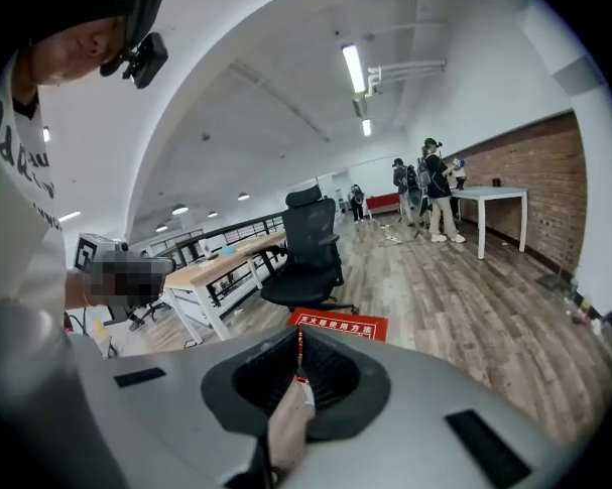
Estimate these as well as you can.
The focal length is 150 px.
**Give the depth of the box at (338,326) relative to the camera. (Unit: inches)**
19 inches

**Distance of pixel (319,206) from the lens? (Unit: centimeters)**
129 centimeters

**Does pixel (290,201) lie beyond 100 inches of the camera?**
No

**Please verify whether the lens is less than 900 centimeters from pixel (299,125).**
Yes

